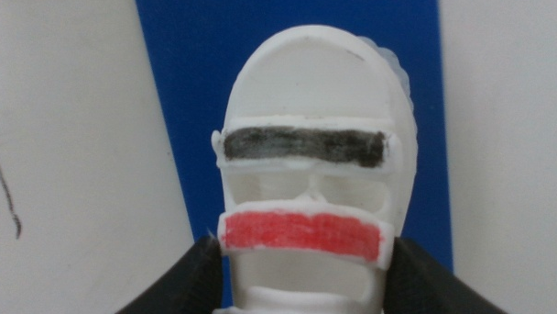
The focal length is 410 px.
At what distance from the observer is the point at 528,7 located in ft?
0.45

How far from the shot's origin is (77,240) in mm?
151

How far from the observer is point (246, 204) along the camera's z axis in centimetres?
9.9

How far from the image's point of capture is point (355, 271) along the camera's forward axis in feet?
0.32

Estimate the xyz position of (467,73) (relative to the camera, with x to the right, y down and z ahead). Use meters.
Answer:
(0.064, -0.028, 0.142)

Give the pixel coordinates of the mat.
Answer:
(199, 75)

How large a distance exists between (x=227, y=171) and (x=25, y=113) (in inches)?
3.27

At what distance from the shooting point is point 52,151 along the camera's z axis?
142mm

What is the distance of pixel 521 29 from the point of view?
13.9 centimetres

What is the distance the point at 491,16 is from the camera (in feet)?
0.45

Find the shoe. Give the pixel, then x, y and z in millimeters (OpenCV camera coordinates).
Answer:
(308, 102), at (7, -13, 101)

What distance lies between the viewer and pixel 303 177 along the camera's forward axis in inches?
3.80

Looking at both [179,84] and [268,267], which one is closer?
[268,267]

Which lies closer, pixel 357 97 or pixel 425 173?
pixel 357 97

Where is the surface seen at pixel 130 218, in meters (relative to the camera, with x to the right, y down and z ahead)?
(-0.054, 0.022, 0.150)

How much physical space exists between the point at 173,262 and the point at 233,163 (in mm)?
73

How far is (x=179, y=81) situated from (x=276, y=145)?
5.7 cm

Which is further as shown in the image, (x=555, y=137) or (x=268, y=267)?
(x=555, y=137)

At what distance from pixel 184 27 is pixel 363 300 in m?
0.10
